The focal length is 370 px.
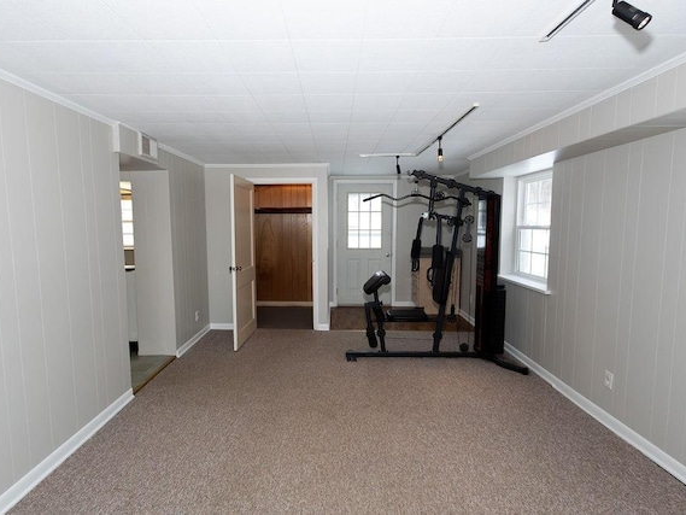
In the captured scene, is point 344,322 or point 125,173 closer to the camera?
point 125,173

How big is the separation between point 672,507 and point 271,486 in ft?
6.73

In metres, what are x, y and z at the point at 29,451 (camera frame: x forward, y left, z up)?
(1.99, 1.72, -1.07)

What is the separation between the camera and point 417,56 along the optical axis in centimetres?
179

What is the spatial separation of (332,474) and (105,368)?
182cm

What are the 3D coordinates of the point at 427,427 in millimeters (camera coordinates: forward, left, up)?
(2639, -586, -1190)

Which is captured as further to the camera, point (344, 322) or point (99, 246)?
point (344, 322)

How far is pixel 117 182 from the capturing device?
113 inches

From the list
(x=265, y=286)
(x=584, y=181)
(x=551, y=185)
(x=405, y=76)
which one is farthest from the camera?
(x=265, y=286)

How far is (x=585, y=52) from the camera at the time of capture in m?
1.77

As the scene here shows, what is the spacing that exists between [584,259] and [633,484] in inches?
61.1

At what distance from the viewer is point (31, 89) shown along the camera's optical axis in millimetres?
2032

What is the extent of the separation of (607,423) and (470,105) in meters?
2.42

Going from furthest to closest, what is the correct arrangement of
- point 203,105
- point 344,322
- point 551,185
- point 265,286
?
point 265,286
point 344,322
point 551,185
point 203,105

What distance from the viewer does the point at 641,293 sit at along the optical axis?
2470 millimetres

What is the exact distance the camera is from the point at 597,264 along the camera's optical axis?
2.87 meters

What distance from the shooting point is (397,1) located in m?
1.36

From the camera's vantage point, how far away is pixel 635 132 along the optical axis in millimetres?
2274

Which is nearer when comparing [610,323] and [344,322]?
[610,323]

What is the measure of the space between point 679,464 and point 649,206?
1.50 meters

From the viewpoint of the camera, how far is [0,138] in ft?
6.03

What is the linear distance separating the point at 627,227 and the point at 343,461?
2.41 meters

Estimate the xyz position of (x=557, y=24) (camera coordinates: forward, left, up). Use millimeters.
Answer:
(1491, -835, 908)
